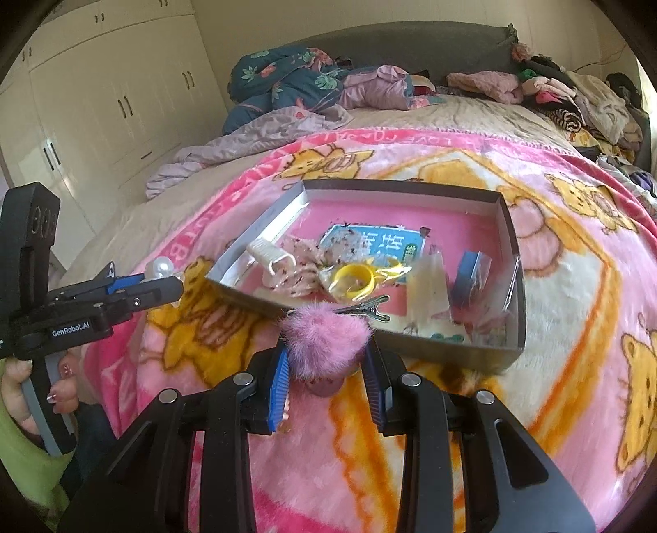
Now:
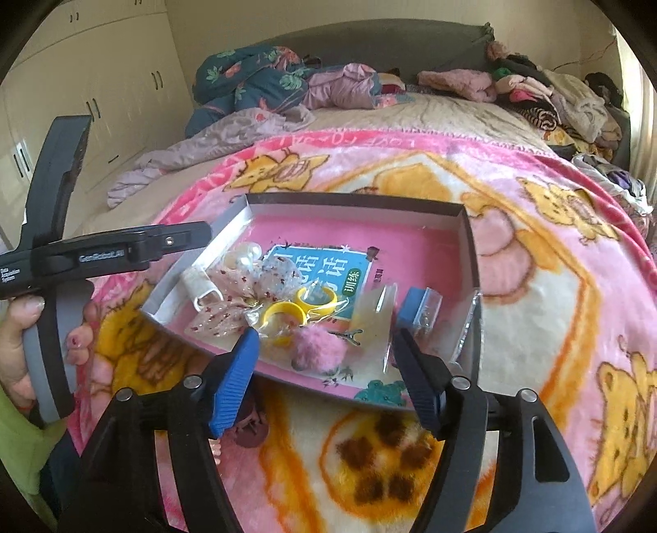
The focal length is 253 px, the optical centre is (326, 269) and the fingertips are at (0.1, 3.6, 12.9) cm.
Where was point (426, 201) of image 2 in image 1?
[469, 188]
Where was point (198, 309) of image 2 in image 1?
[272, 272]
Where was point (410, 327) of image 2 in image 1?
[467, 283]
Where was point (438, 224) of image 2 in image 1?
[478, 210]
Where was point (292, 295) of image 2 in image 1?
[361, 262]
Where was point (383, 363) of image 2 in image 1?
[443, 320]
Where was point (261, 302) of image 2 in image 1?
[334, 266]
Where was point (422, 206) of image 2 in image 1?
[466, 193]
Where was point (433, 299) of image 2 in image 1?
[485, 260]
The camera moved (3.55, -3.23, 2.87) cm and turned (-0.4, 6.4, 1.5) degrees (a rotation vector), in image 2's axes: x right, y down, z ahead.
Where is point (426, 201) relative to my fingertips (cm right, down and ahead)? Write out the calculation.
Match in image 1: (469, 188)
Lens distortion: too large to triangulate
Depth by eye ≈ 26.8 cm
Right of the camera ≈ 11.6 cm
Down from the camera ≈ -7.9 cm
From the fingertips = (right, down, depth) − fingertips = (11.6, -7.9, 26.8) − (0.1, 3.6, 12.9) = (11.5, -11.5, 13.9) cm
Between the fingers? no
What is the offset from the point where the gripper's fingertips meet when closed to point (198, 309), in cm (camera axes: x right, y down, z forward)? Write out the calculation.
Match in image 1: (272, 272)
Lens distortion: too large to triangulate
Depth by eye ≈ 20.0 cm
Right of the camera ≈ -11.3 cm
Down from the camera ≈ 3.5 cm
From the fingertips = (right, down, depth) − fingertips = (-11.3, 3.5, 20.0) − (0.1, 3.6, 12.9) = (-11.4, -0.1, 7.1) cm
Between the fingers? no
